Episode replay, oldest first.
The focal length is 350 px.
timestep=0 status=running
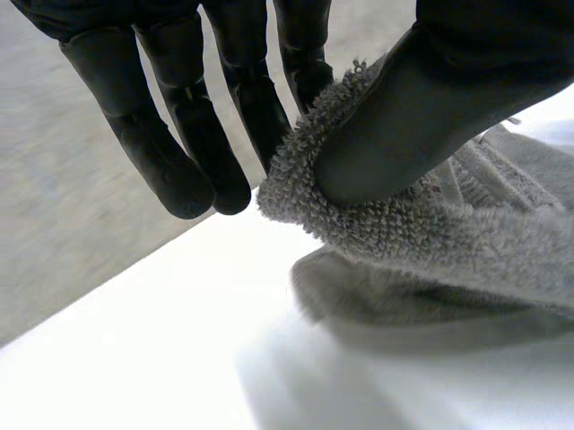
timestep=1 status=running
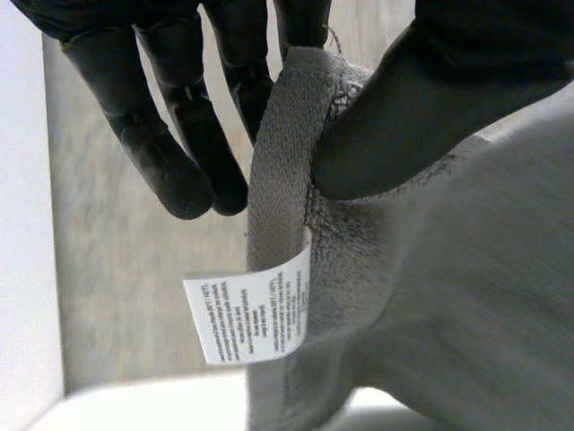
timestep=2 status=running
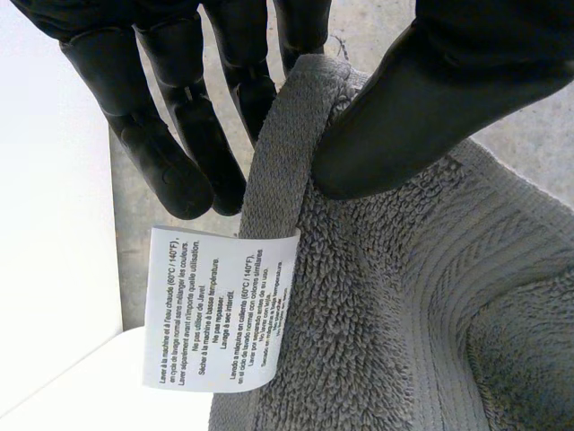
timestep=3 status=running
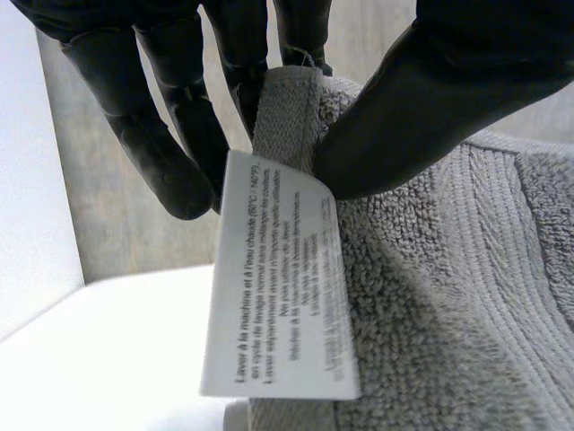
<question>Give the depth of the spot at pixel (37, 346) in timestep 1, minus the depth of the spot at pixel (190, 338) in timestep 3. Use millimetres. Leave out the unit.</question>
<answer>161</answer>
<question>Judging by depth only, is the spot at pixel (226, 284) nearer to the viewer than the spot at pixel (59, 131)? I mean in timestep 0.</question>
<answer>Yes.</answer>
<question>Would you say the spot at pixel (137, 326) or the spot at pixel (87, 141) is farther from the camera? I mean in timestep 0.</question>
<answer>spot at pixel (87, 141)</answer>
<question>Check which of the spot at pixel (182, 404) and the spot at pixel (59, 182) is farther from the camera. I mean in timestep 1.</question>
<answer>spot at pixel (59, 182)</answer>
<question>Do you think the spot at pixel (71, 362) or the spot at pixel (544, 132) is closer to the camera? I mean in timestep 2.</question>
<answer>spot at pixel (71, 362)</answer>
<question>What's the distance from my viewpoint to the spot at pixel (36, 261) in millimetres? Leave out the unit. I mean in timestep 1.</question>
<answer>534</answer>
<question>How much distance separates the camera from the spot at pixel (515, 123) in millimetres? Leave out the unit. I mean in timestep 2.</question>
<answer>631</answer>
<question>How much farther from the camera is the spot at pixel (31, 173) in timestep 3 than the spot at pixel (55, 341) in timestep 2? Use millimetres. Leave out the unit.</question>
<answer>68</answer>
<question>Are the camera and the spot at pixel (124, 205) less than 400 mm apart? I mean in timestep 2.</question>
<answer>No.</answer>
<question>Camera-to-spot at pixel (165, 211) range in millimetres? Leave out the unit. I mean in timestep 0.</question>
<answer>619</answer>
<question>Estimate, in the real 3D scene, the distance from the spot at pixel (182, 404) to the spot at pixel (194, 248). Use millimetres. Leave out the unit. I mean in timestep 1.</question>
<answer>241</answer>
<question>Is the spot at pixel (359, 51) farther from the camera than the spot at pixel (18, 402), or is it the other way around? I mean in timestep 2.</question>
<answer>spot at pixel (359, 51)</answer>
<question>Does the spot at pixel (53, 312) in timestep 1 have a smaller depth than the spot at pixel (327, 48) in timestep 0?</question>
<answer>Yes.</answer>
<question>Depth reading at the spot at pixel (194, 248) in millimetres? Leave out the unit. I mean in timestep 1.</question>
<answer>616</answer>
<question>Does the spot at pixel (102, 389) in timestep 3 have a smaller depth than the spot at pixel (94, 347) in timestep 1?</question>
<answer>Yes.</answer>
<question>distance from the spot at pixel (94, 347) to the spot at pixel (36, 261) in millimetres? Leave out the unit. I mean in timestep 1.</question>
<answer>177</answer>
